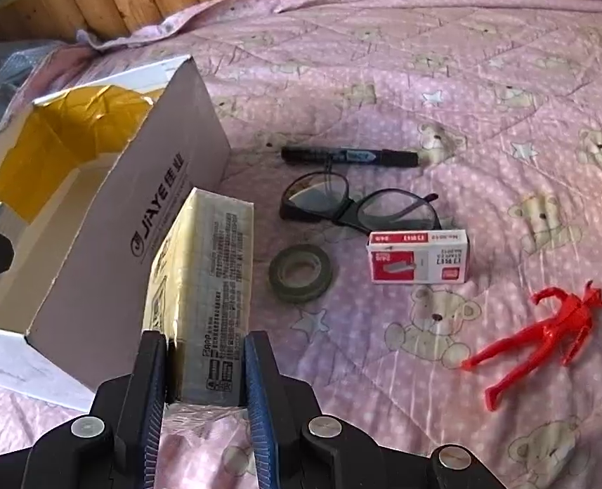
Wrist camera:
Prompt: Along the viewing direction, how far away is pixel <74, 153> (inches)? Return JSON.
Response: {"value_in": 18.9}

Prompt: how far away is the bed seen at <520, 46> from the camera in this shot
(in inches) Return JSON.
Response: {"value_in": 19.0}

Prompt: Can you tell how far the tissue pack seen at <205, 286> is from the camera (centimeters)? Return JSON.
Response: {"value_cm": 12.7}

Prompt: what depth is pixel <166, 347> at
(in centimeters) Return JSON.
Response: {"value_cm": 11.3}

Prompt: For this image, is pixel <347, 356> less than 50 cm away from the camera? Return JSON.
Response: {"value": true}

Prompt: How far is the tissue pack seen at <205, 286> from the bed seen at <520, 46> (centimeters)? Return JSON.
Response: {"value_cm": 55.8}

